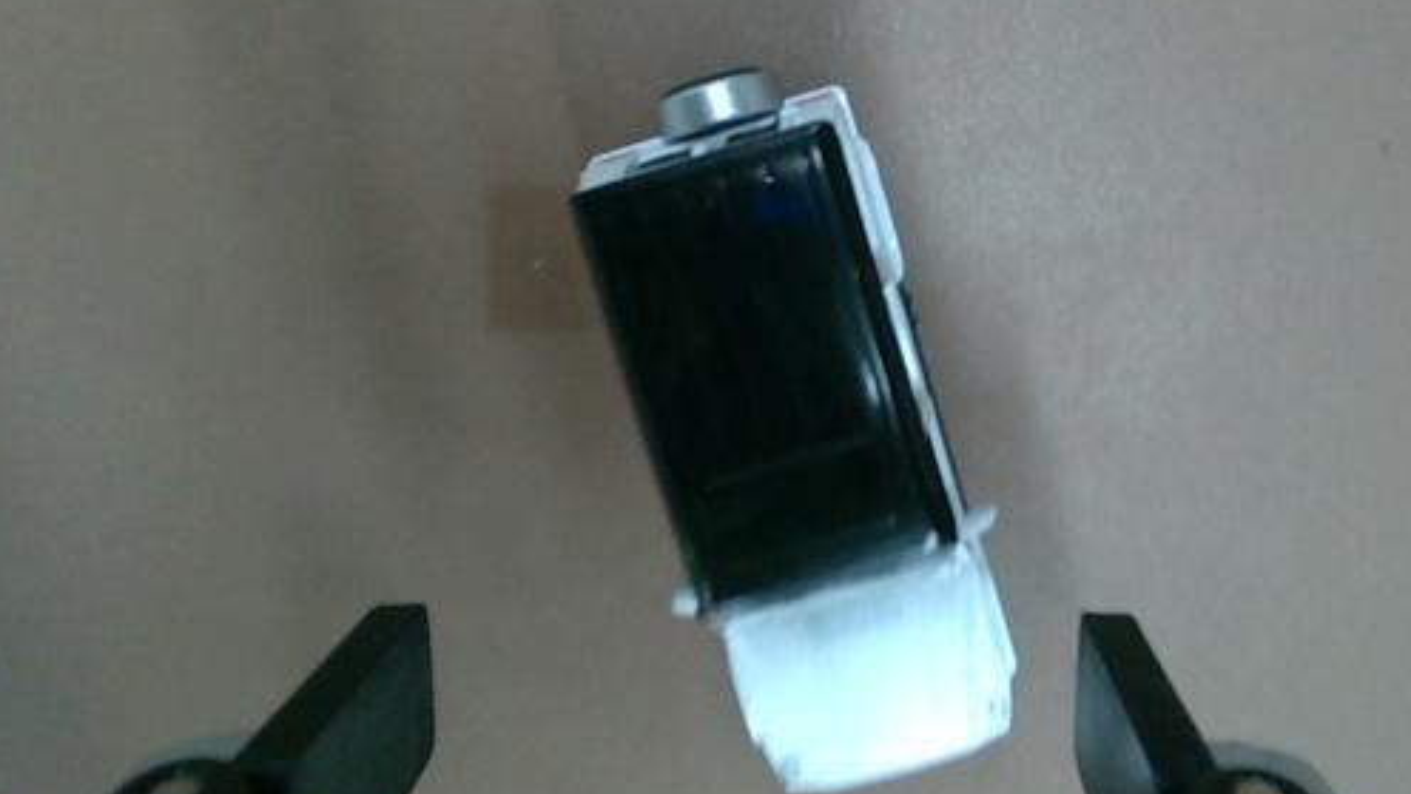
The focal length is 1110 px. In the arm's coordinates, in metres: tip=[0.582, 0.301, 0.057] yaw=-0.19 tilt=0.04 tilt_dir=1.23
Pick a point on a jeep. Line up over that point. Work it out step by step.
Jeep: at (795, 459)
Where the gripper would land: (768, 613)
Offset right in the image ≈ 0.004 m
Offset up in the image ≈ 0.025 m
Image right, in the arm's axes = (cos(yaw), sin(yaw)) = (cos(-0.19), sin(-0.19)) = (0.982, -0.189)
Image up, in the arm's axes = (-sin(yaw), cos(yaw)) = (0.189, 0.982)
Move = offset right · image right + offset up · image up = 0.004 · (0.982, -0.189) + 0.025 · (0.189, 0.982) = (0.009, 0.024) m
Goal = tip + move = (0.582, 0.301) + (0.009, 0.024) = (0.591, 0.325) m
Distance to move = √(0.009² + 0.024²) = 0.026 m
Lined up to begin with (within 0.02 m)? 0.026 ≥ 0.02, so no
